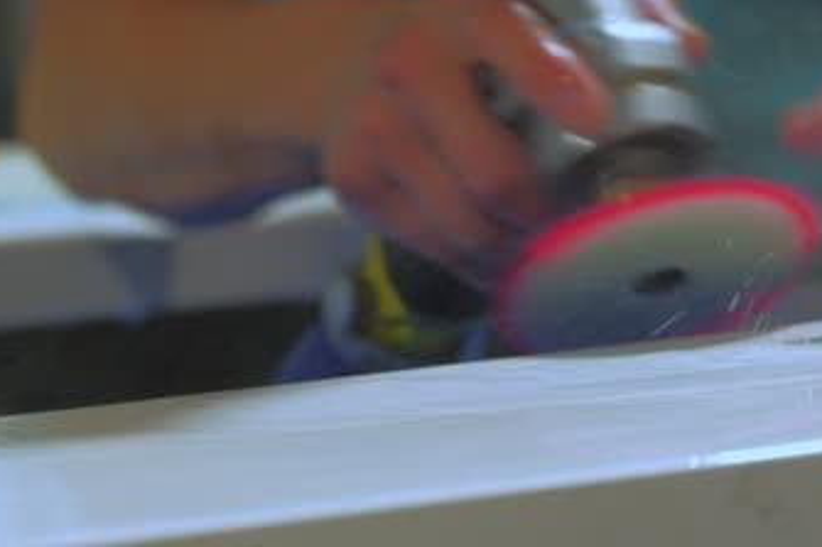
Measured in 3D, the distance from the surface at (783, 280) to the power tool @ (597, 214) is 63 mm.
Along the camera's viewing axis, the polishing disc @ (658, 266) is 591 mm out.
The depth of the power tool @ (597, 214) is 590 mm.
The Euclidean distance from the surface at (634, 226) to the polishing disc @ (658, 266) measures 16 mm.
The surface at (693, 20) lies at a distance from the surface at (597, 118) of about 64 mm.
